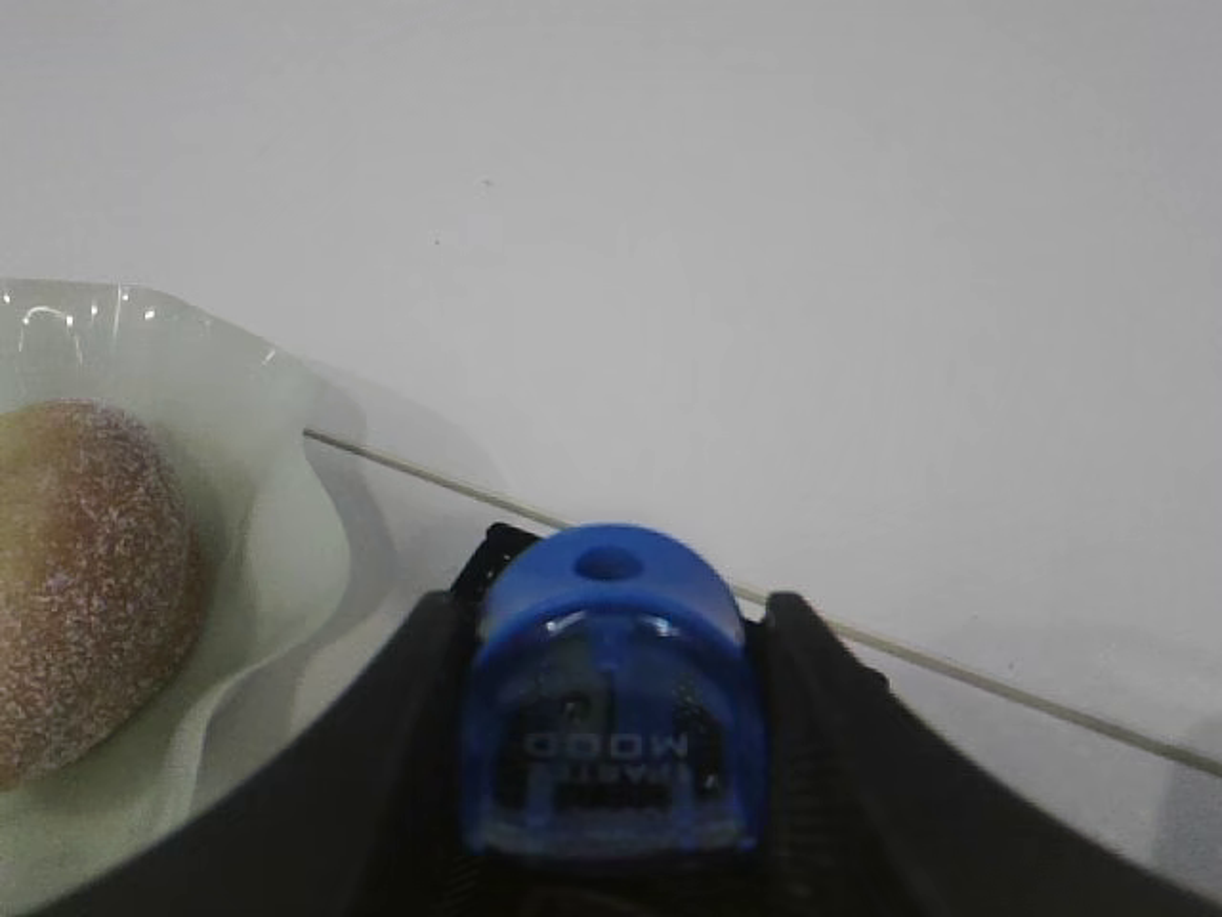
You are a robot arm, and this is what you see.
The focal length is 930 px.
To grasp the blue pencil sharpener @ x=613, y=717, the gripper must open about 0.032m.
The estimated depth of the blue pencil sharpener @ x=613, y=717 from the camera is 0.100m.
